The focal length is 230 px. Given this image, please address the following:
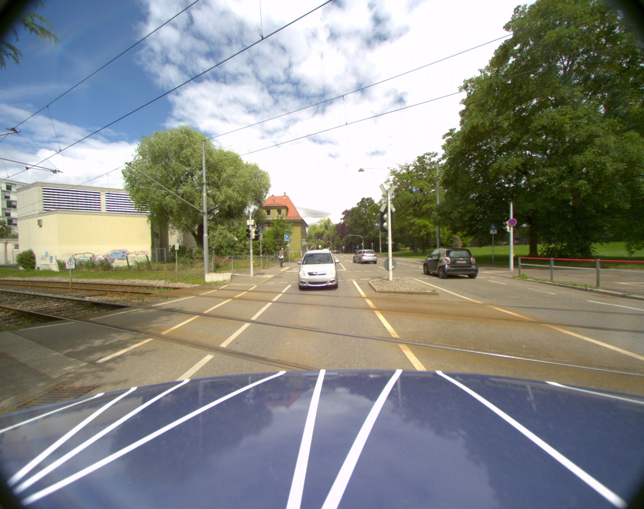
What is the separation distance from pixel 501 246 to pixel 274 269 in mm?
33487

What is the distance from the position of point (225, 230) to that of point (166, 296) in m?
19.6

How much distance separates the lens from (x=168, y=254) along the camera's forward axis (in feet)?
97.4

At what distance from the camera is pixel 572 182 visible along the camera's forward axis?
37.0 feet

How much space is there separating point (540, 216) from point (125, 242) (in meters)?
42.7

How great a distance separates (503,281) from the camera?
362 inches

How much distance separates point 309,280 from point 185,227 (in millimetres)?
31017

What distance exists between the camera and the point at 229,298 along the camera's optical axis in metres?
8.80

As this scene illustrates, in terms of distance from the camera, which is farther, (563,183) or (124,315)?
(563,183)

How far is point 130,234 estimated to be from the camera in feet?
96.6

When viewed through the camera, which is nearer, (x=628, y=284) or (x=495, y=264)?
(x=628, y=284)

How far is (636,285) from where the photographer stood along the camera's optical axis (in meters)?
7.33

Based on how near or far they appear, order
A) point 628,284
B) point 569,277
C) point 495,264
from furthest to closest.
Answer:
point 495,264 > point 569,277 > point 628,284

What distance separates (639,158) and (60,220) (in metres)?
47.7

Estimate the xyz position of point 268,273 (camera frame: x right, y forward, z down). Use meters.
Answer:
(-3.98, 16.58, 1.17)

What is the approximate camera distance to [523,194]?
13.4 meters

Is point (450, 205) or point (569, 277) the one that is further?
point (450, 205)

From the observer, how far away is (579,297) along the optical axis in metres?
6.32

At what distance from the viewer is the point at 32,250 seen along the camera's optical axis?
97.2 feet

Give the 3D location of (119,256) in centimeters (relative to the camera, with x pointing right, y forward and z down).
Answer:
(-2616, 2897, -6)

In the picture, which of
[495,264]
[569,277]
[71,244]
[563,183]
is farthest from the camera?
[71,244]

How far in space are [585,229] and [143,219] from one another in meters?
42.7

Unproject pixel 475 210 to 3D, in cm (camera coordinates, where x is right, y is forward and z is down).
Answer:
(1126, 1674, -342)
